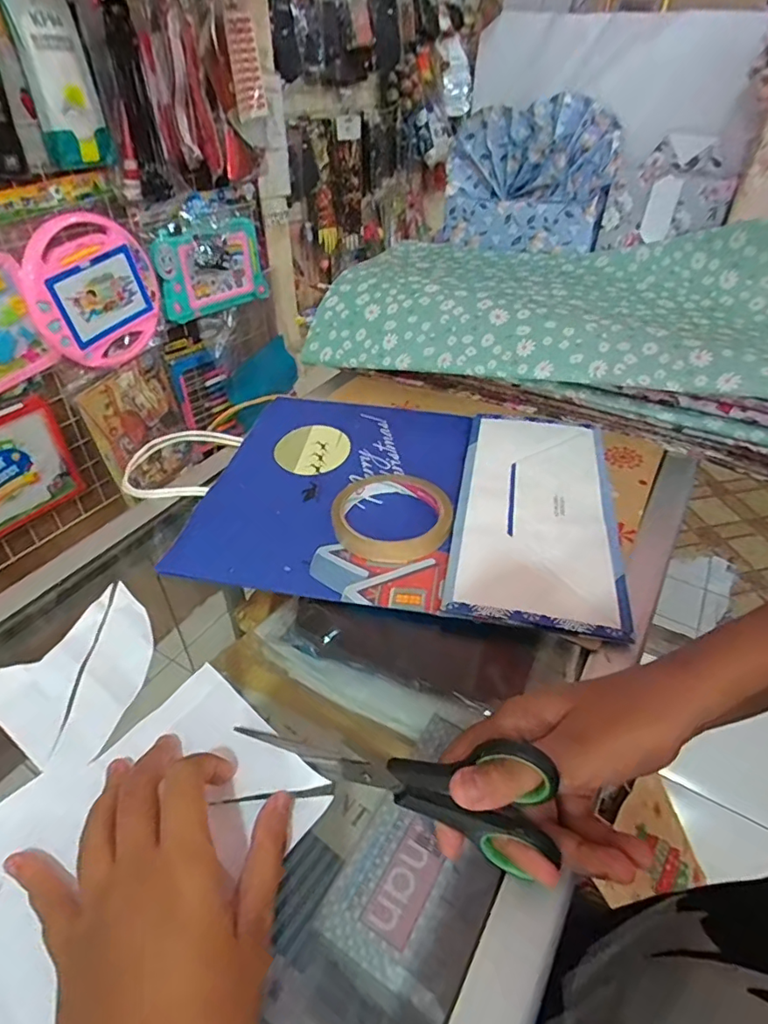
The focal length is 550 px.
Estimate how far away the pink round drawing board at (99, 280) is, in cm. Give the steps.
Edge pixels: (91, 212), (91, 369)
True size ≈ 31.1 cm
Size in the image = 369 - 212 = 157 px
Distance from the camera = focal length × true size / size in the image = 550 × 31.1 / 157 = 108.9 cm
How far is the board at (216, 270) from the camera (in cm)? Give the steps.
Edge pixels: (157, 277), (259, 252)
True size ≈ 24.8 cm
Size in the image = √((259 - 157)² + (277 - 252)²) = 105 px
Distance from the camera = focal length × true size / size in the image = 550 × 24.8 / 105 = 129.9 cm
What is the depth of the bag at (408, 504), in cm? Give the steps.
Edge pixels: (127, 464), (619, 537)
True size ≈ 42.9 cm
Size in the image = √((619 - 127)² + (537 - 464)²) = 497 px
Distance from the camera = focal length × true size / size in the image = 550 × 42.9 / 497 = 47.5 cm
